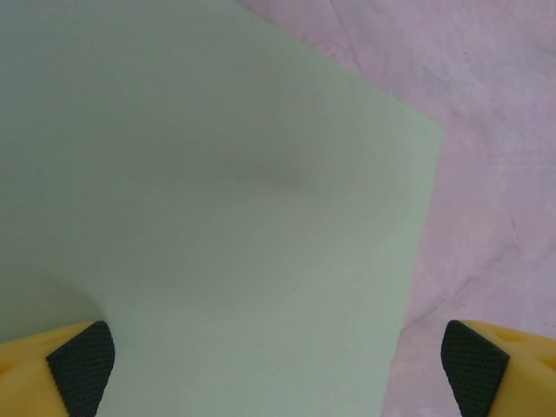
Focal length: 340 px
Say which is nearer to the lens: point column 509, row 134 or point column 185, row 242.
point column 185, row 242
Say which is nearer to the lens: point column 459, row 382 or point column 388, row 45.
point column 459, row 382
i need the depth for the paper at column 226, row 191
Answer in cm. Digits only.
11
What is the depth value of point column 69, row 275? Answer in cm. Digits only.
9
